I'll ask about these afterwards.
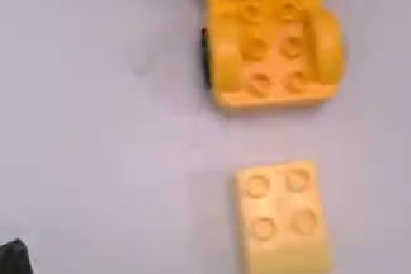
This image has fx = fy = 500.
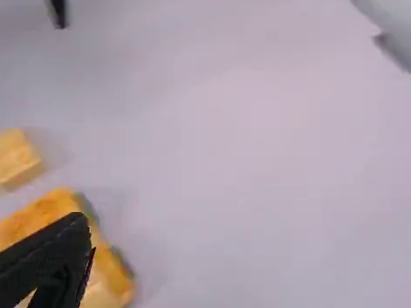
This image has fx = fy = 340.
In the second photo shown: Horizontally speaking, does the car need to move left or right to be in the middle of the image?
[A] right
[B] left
A
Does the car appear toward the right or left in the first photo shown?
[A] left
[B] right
B
